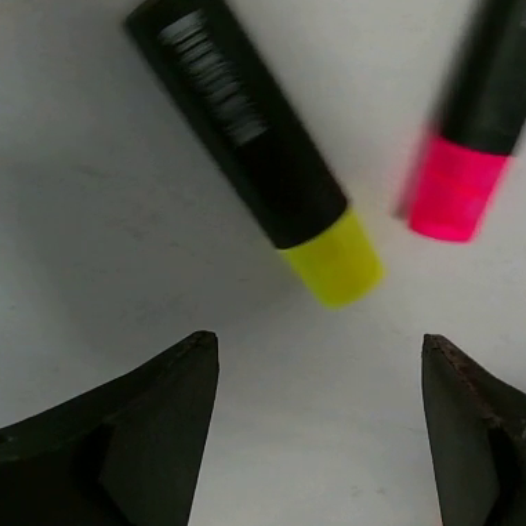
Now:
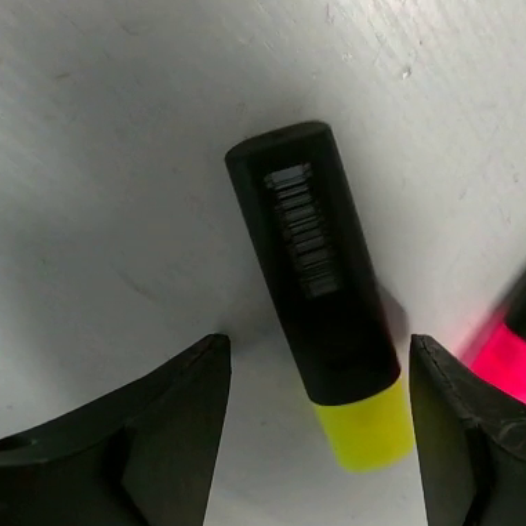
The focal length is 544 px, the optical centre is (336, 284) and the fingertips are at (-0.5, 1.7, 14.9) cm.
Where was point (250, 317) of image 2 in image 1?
[200, 181]
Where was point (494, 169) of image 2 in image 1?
out of view
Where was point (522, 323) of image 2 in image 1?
[456, 130]
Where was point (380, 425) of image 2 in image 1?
[347, 257]
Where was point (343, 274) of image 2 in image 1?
[265, 114]
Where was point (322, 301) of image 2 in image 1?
[254, 146]
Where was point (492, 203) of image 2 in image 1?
[394, 13]
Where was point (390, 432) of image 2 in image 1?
[358, 262]
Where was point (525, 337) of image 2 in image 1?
[462, 143]
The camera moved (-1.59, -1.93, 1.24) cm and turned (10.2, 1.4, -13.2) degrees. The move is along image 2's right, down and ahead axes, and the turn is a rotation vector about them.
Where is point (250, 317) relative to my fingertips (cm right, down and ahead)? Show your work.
Match in image 1: (200, 181)
Lens distortion: small
Corrected for the turn = (200, 181) rotated by (-10.2, -1.4, 13.2) degrees = (205, 249)
Disparity in y = 249 - 317 = -68 px
Pixels from centre = 249 - 284 = -35 px
Depth = (focal length × move down - pixels from centre × move ahead) / disparity = (544 × (-1.93) - (-35) × 1.24) / (-68) = (-1049.92 - (-43.4)) / (-68) = -1006.52 / (-68) = 14.8 cm
Right of the camera = (x - centre x) × depth / focal length = (250 - 336) × 14.8 / 544 = -2.3 cm
Down from the camera = (y - centre y) × depth / focal length = (317 - 284) × 14.8 / 544 = 0.9 cm
Offset = (right, down, depth) - fingertips = (-2.3, 0.9, 14.8) - (-0.5, 1.7, 14.9) = (-1.8, -0.8, -0.1) cm
Would the fingertips close on that exact spot? maybe
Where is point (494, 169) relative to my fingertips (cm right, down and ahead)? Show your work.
Match in image 1: out of view, so can't triangulate
Depth by eye ≈ 13.5 cm
Right of the camera = (x - centre x) × depth / focal length = (494 - 336) × 13.5 / 544 = 3.9 cm
Down from the camera = (y - centre y) × depth / focal length = (169 - 284) × 13.5 / 544 = -2.9 cm
Offset = (right, down, depth) - fingertips = (3.9, -2.9, 13.5) - (-0.5, 1.7, 14.9) = (4.4, -4.6, -1.4) cm
Would the fingertips close on that exact spot? no
